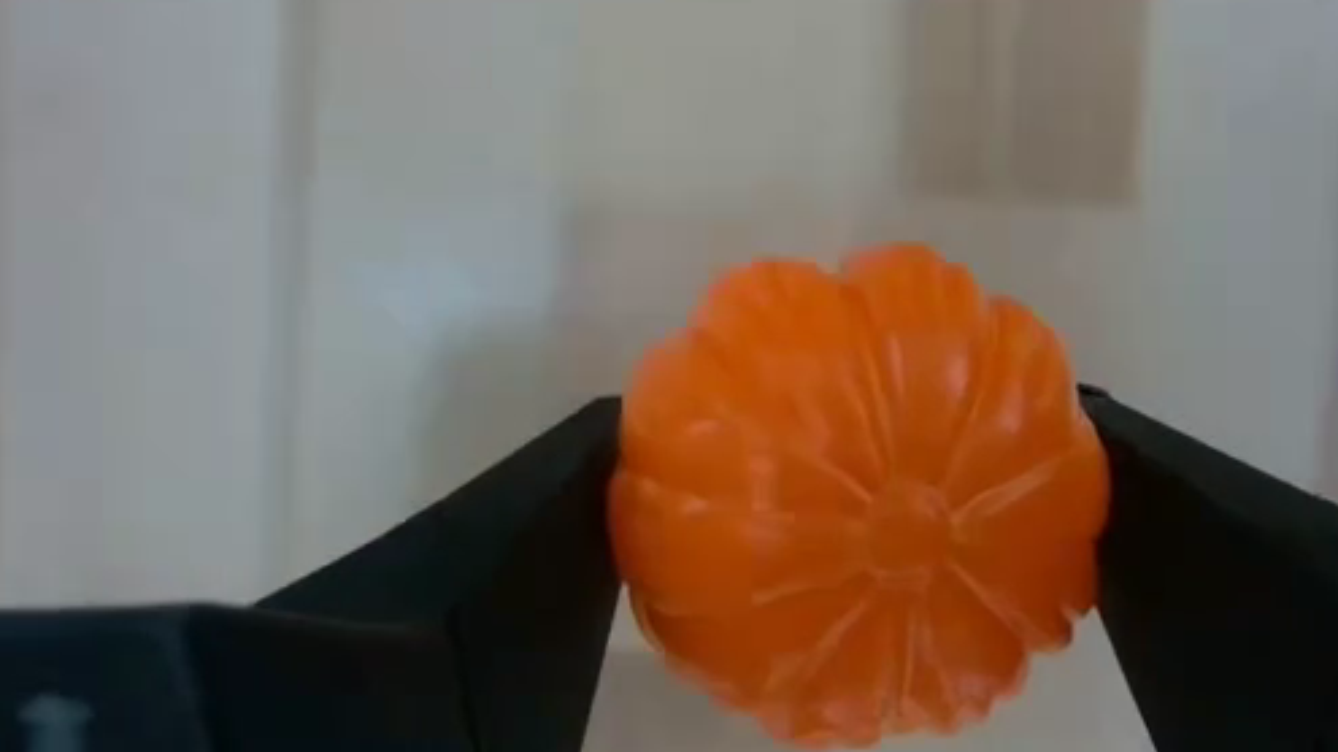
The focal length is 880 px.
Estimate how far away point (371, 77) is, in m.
0.13
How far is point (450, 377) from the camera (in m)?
0.13
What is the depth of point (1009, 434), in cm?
8.2
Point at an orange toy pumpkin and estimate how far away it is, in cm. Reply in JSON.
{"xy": [863, 485], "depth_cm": 7.9}
